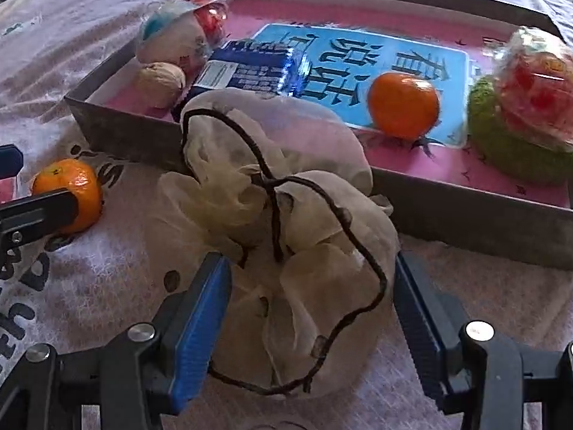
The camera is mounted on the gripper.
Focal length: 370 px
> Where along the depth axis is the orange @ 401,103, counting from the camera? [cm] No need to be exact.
17 cm.
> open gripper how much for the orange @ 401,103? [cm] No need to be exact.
4 cm.
